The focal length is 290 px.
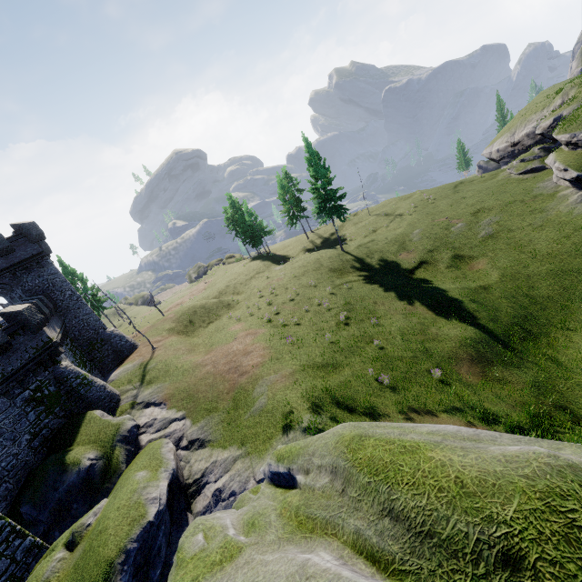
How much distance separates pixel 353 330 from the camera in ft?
78.0

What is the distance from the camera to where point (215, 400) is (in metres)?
19.8

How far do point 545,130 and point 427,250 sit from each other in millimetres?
22817

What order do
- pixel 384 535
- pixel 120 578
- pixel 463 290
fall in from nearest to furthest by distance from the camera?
pixel 384 535 < pixel 120 578 < pixel 463 290

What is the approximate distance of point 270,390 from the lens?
17.3 meters

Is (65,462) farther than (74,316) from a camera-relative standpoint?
No

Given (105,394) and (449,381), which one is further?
(105,394)

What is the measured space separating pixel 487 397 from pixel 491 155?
1930 inches

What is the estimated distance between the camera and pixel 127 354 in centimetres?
3141

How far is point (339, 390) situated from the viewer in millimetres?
16391

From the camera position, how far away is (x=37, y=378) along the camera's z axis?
2028cm

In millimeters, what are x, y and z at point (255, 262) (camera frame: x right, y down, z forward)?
(-6129, -4888, 49656)

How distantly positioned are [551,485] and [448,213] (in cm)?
4214

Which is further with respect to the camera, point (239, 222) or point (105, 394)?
point (239, 222)

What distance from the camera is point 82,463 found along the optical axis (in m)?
17.2

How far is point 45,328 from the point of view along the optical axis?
21719 millimetres

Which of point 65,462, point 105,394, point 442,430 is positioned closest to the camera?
point 442,430

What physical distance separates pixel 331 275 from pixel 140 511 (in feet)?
91.2

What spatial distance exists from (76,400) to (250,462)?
52.6 ft

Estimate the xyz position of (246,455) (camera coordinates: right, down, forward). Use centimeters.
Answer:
(-222, 828, 1468)

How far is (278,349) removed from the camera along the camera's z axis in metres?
21.5

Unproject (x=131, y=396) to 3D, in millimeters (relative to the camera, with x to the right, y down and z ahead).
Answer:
(-12957, 8527, 23625)

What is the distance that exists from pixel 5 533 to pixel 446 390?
888 inches
